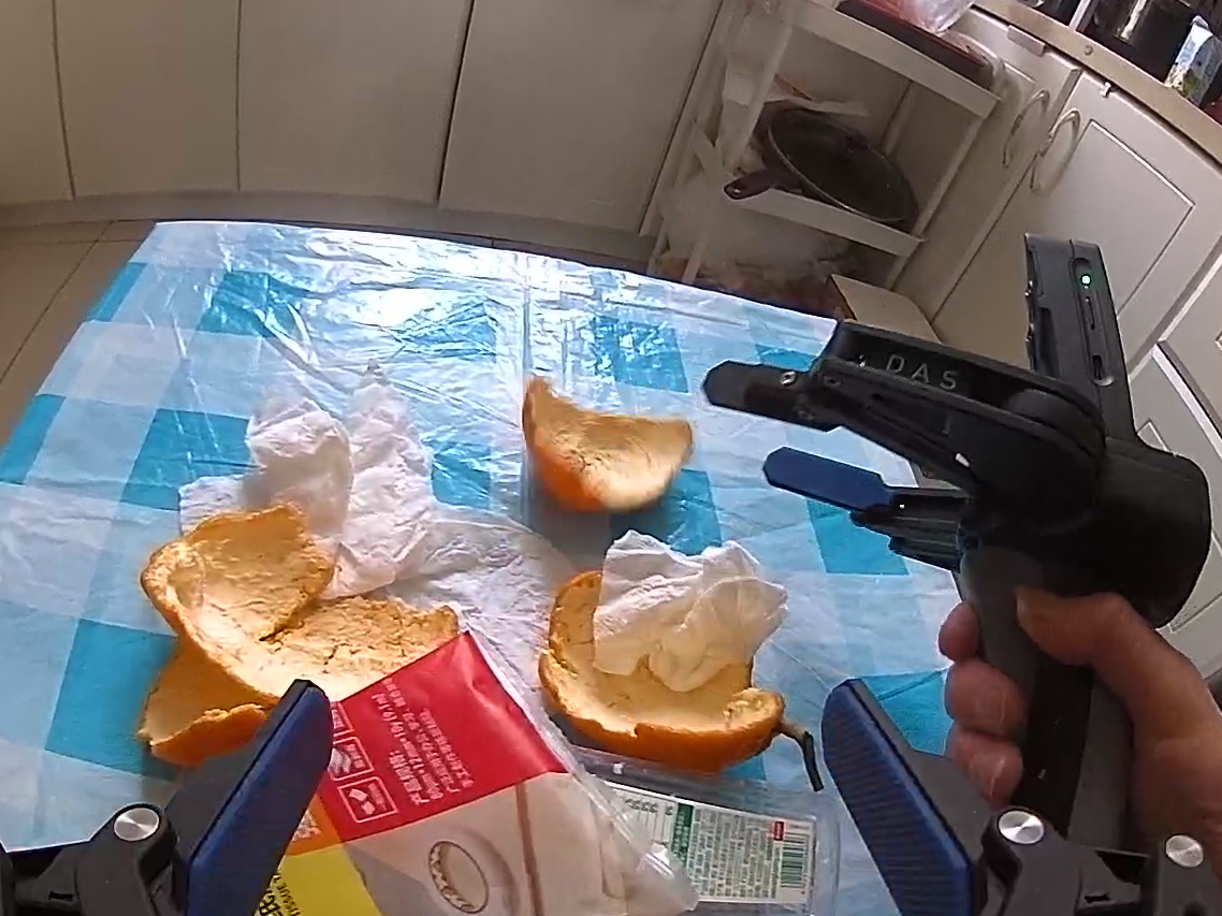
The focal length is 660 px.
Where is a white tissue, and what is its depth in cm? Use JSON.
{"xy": [687, 615], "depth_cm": 22.3}
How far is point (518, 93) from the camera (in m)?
0.890
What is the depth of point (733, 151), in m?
0.824
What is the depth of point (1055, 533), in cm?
13.6
